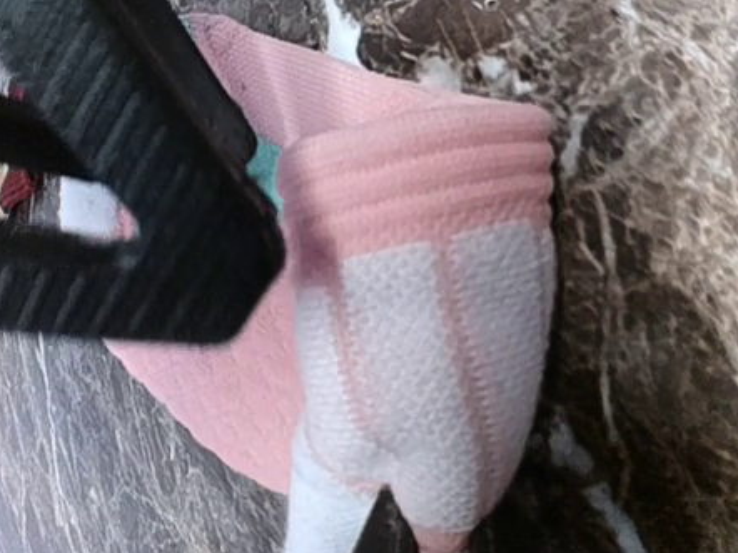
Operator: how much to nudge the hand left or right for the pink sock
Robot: left 0.5 cm
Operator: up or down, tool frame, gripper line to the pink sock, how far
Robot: up 4.6 cm
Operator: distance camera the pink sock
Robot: 7.3 cm
